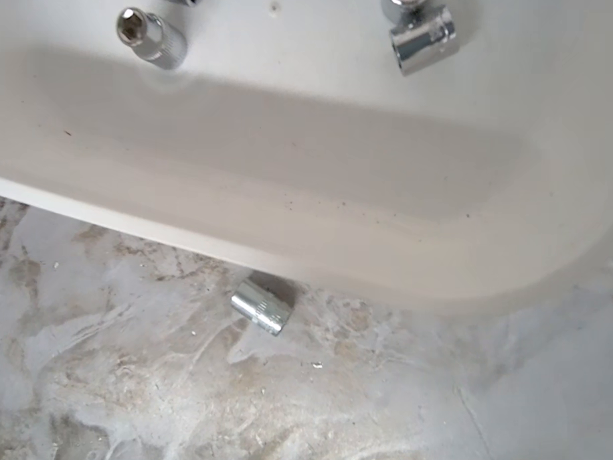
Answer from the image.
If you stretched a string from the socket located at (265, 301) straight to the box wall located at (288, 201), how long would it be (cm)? 4.0 cm
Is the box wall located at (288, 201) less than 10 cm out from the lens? no
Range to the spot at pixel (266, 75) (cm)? 18.6 cm
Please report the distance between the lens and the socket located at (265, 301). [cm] 18.6 cm
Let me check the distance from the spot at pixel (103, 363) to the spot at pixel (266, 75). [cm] 14.9 cm
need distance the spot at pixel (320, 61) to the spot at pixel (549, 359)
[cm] 14.3 cm
